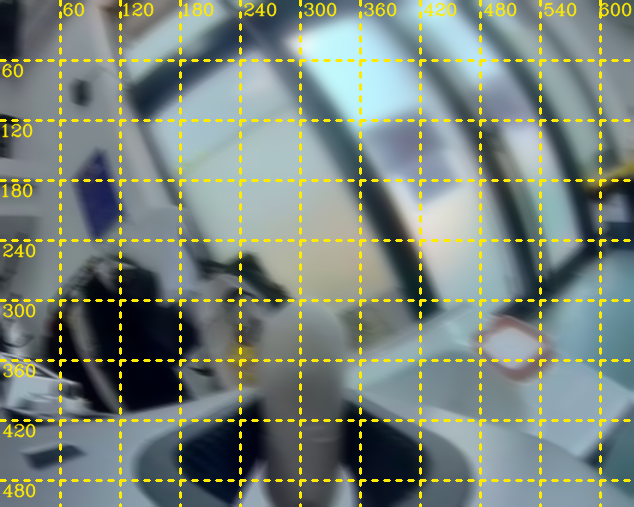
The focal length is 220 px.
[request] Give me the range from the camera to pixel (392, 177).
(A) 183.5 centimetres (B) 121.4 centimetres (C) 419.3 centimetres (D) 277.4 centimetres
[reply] B
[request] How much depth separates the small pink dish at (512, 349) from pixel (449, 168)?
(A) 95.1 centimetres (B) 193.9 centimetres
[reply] A
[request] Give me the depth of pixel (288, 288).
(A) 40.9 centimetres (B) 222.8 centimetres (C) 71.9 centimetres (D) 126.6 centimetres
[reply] D
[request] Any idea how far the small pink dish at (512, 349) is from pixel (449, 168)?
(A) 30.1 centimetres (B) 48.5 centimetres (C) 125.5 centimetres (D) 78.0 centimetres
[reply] C
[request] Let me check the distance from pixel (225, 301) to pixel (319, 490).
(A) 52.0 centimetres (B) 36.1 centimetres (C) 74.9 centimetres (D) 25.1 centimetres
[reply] C
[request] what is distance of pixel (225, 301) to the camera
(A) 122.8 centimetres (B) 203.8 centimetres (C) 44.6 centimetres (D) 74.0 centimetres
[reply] D
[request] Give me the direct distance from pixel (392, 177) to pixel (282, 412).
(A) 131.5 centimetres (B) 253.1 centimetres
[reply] A
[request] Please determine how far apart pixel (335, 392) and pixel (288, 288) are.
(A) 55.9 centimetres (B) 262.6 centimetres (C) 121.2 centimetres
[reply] C
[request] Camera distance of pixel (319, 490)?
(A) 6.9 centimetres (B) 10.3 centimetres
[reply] A
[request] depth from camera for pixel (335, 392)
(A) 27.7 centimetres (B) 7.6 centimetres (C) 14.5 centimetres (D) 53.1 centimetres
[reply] B
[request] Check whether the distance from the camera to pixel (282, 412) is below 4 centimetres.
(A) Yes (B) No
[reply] B
